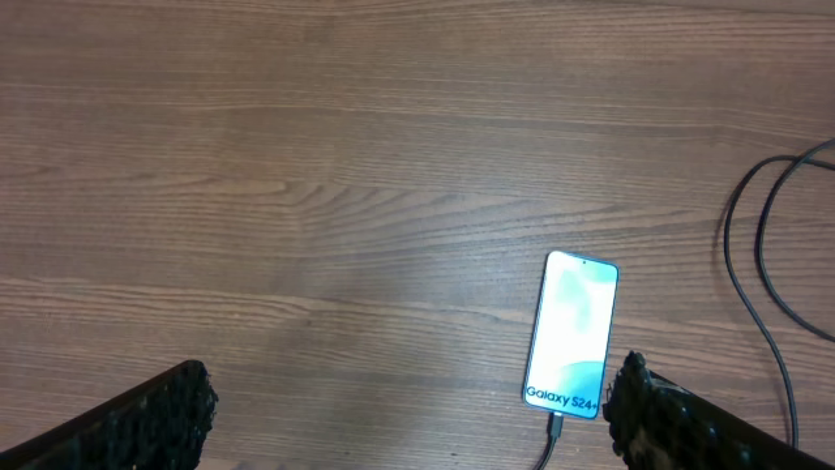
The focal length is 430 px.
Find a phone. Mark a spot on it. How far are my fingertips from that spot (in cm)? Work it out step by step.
Where the fingertips would meet: pixel (414, 386), depth ≈ 9.5 cm
Phone: pixel (569, 344), depth ≈ 42.9 cm
Ahead = object depth - fingertip depth = 42.9 - 9.5 = 33.4 cm
Right of the fingertips ≈ 15.4 cm
Down from the fingertips ≈ 7.6 cm
Straight-line distance = √(ahead² + right² + down²) = √(33.4² + 15.4² + 7.6²) = 37.6 cm
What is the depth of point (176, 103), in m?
0.480
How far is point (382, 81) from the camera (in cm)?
48.8
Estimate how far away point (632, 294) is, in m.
0.447
